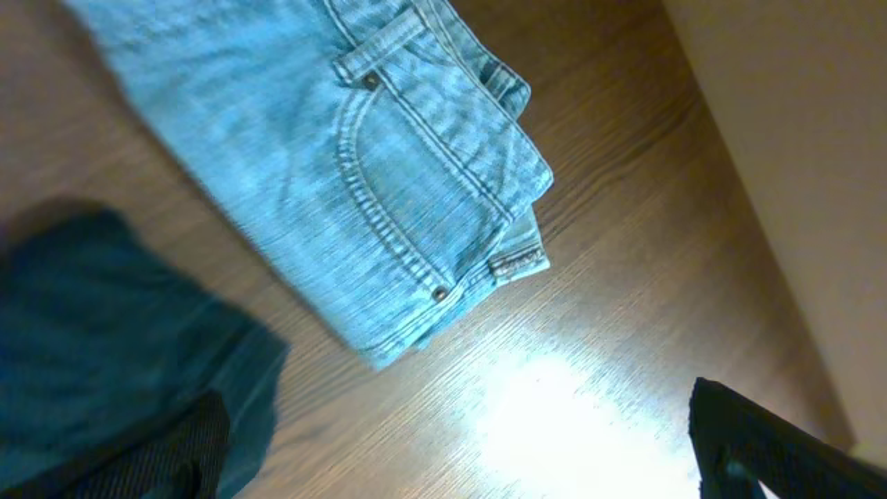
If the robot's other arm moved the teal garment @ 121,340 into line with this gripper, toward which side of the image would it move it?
right
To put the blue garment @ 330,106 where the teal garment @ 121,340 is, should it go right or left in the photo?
left
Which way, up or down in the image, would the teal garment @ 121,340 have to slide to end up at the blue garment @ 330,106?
up
